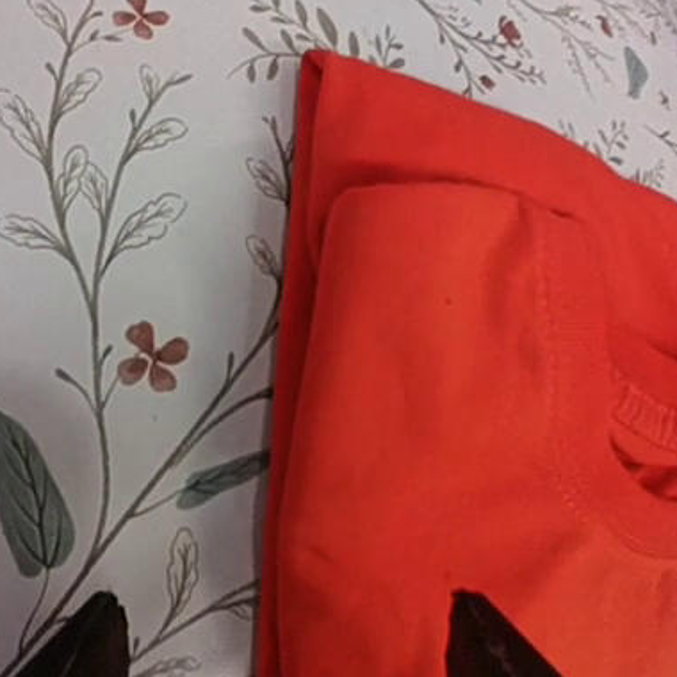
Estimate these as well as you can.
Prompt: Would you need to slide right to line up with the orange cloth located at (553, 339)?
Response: Yes

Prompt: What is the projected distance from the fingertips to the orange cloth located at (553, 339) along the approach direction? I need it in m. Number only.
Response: 0.067

